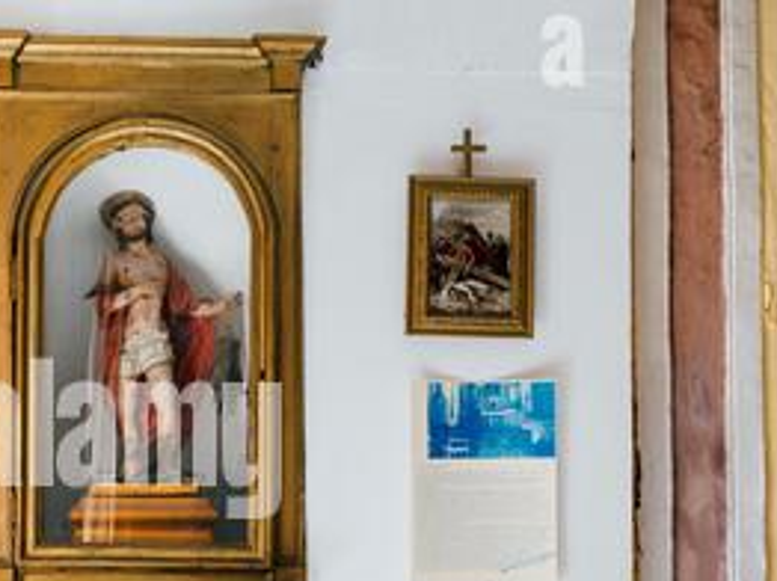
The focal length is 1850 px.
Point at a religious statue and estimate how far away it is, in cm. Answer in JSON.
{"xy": [149, 336], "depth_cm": 260.5}
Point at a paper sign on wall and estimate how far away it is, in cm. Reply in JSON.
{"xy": [484, 487], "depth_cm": 263.5}
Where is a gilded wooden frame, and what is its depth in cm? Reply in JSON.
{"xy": [25, 191], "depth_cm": 258.7}
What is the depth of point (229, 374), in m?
2.62
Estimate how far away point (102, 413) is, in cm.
261.2
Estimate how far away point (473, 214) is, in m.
2.63
